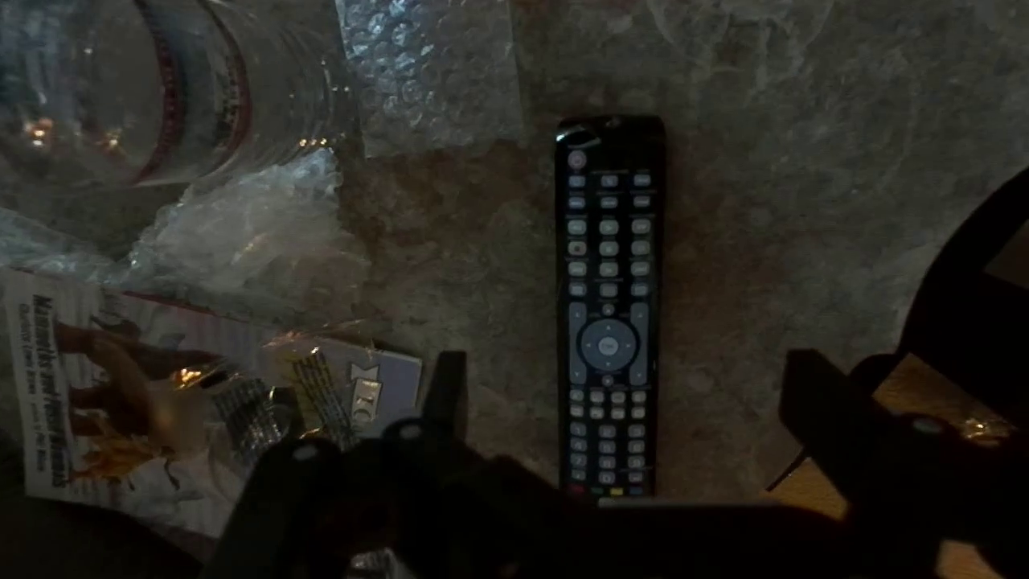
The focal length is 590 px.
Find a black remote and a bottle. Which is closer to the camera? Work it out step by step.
Black remote: pixel (608, 158), depth ≈ 25.3 cm
Bottle: pixel (166, 91), depth ≈ 16.3 cm
Compare the depths: 16.3 < 25.3
Closer: bottle
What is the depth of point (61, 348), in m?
0.328
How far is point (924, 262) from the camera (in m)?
0.271
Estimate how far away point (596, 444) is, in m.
0.288
